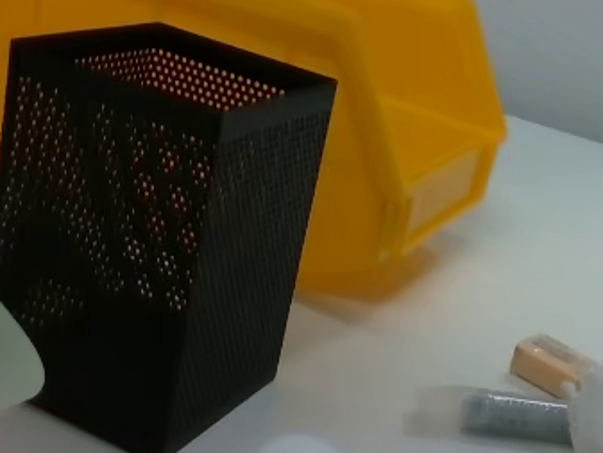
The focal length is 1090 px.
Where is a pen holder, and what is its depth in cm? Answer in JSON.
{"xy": [161, 231], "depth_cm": 30.2}
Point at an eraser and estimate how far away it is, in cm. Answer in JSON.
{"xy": [553, 364], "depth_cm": 40.9}
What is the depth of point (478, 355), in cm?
43.5
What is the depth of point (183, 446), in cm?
33.1
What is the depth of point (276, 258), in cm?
34.6
